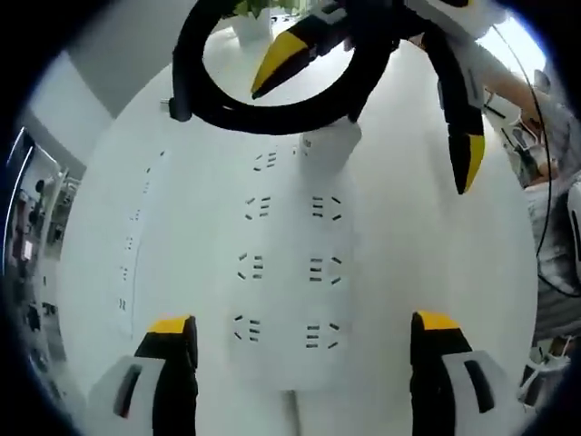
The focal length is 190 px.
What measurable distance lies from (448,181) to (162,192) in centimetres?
33.9

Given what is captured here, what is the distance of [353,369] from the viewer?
118mm

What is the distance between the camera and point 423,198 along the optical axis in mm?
156

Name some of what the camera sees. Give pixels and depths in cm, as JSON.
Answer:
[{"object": "power strip", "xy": [289, 300], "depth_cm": 12.8}, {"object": "tabletop", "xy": [172, 227], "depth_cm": 17.5}]

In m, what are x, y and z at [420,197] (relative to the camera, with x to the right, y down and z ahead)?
(0.117, -0.030, 0.156)

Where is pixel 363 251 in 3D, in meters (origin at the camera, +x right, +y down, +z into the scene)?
(0.052, 0.018, 0.148)

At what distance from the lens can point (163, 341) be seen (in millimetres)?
60

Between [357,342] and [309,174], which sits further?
[309,174]

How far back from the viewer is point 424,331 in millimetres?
68

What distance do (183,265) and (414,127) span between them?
30.6 cm

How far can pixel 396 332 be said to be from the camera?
0.12 metres

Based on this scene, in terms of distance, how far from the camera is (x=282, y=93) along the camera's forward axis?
227 millimetres

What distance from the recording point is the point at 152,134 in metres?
0.25

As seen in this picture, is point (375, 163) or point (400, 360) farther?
point (375, 163)

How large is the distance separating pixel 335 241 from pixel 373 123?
160mm

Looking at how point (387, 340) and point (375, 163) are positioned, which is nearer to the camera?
point (387, 340)

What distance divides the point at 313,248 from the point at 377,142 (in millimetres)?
139

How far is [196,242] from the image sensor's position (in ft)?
0.54
